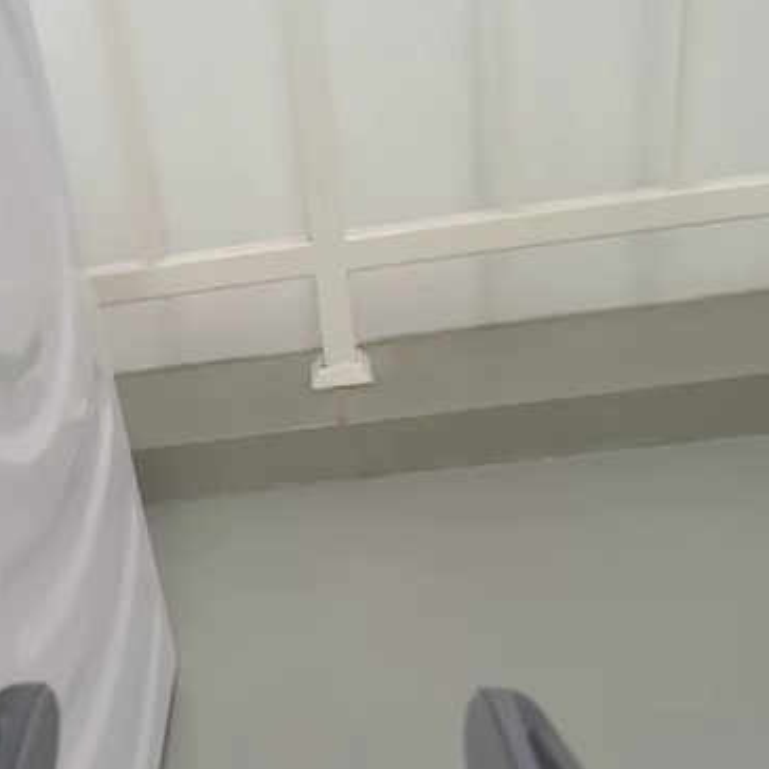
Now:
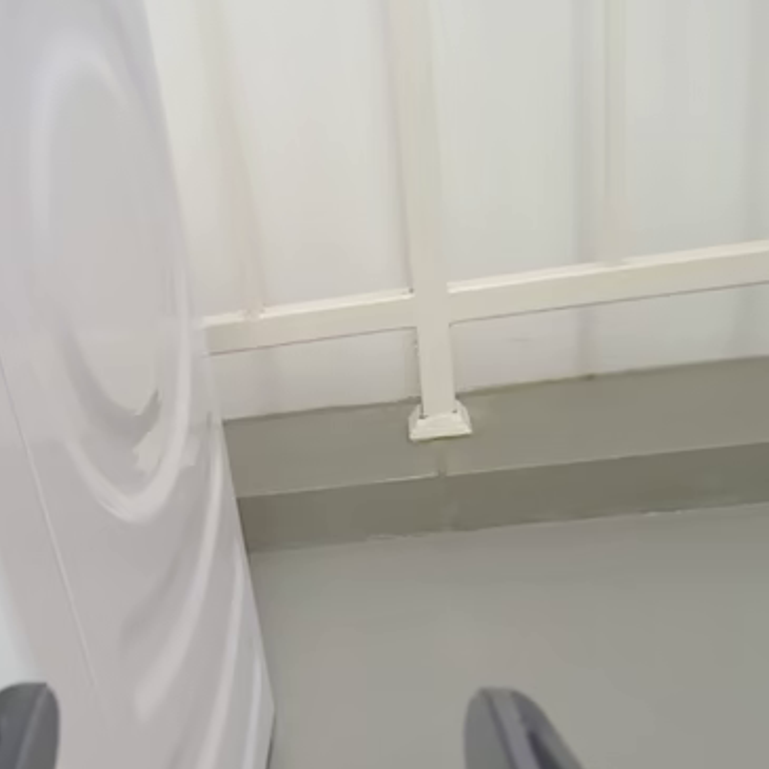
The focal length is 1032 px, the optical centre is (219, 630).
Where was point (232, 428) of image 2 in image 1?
[127, 380]
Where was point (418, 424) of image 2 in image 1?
[319, 373]
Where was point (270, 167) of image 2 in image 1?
[166, 113]
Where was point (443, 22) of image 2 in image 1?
out of view
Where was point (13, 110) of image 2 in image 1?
out of view
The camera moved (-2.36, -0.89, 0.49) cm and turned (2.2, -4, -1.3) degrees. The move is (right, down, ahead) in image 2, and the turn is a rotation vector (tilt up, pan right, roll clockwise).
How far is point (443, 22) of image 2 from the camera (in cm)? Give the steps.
Match in image 1: out of view, so can't triangulate
Depth by eye: about 113.7 cm
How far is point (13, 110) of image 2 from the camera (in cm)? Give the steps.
Match in image 1: out of view, so can't triangulate
Depth by eye: about 42.1 cm
